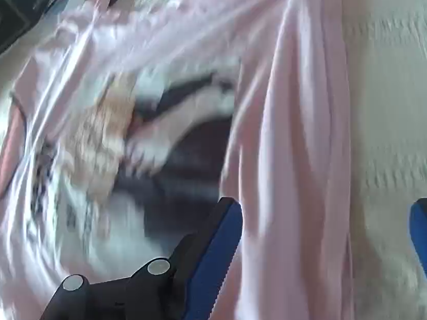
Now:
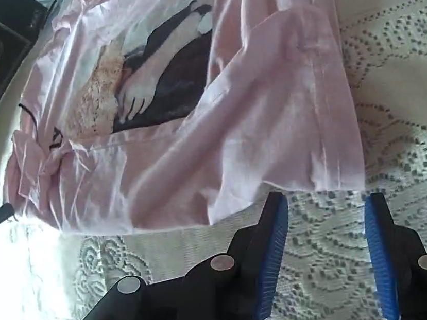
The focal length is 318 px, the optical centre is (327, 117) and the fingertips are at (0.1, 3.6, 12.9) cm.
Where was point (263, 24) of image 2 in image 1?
[284, 130]
